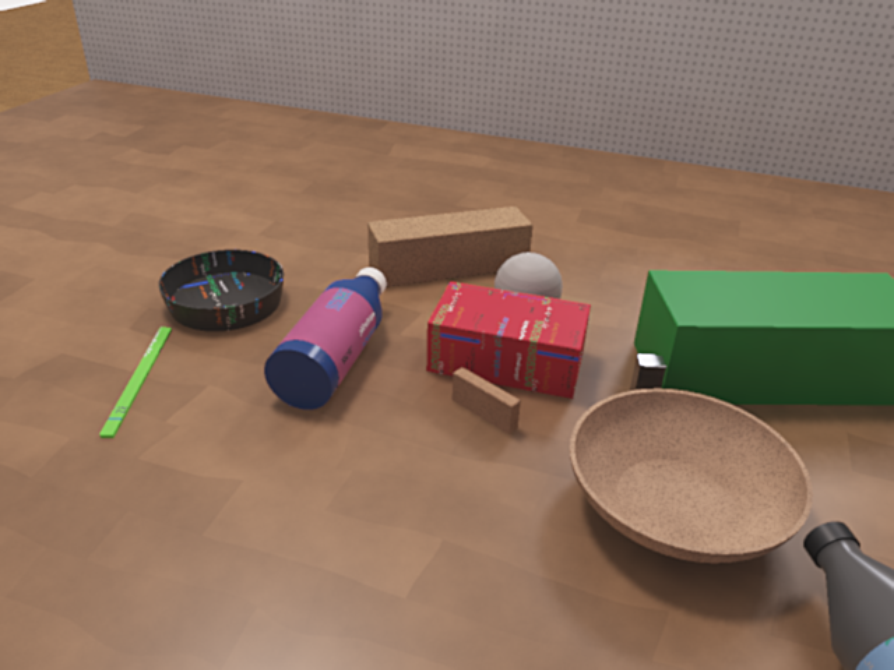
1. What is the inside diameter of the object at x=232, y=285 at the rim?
117 millimeters
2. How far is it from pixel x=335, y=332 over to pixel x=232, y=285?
211 millimeters
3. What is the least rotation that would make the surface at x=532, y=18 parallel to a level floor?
90°
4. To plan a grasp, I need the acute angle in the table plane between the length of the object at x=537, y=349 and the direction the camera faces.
76°
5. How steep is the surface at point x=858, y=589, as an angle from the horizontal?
49°
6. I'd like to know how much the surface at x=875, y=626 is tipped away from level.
49°
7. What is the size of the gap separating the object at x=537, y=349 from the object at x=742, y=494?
51 millimeters
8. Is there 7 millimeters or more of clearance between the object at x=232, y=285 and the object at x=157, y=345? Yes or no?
yes
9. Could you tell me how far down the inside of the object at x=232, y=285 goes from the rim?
25 millimeters
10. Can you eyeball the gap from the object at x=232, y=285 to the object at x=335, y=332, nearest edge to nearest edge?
55 millimeters
